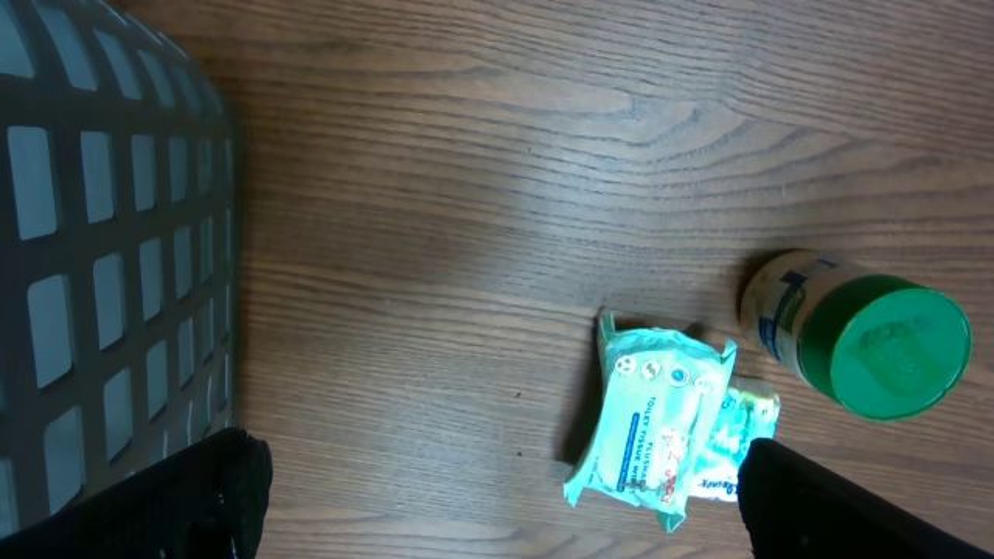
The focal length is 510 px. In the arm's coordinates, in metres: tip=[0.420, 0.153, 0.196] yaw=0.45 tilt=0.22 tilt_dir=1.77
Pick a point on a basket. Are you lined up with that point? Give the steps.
Basket: pixel (93, 233)
Going straight down, the gripper lands at: (477, 256)
Gap right in the picture ~ -0.102 m
Gap up in the picture ~ 0.036 m
Picture right, in the arm's axes = (cos(yaw), sin(yaw)) = (cos(0.45), sin(0.45)) = (0.900, 0.435)
Picture up, in the arm's axes = (-sin(yaw), cos(yaw)) = (-0.435, 0.900)
Move = gap right * picture right + gap up * picture up = -0.102 * (0.900, 0.435) + 0.036 * (-0.435, 0.900) = (-0.107, -0.012) m
Target = tip + move = (0.420, 0.153) + (-0.107, -0.012) = (0.313, 0.141) m
Length of the move = sqrt((-0.107)**2 + (-0.012)**2) = 0.108 m
Lined up (within 0.02 m)? 0.108 >= 0.02, so no
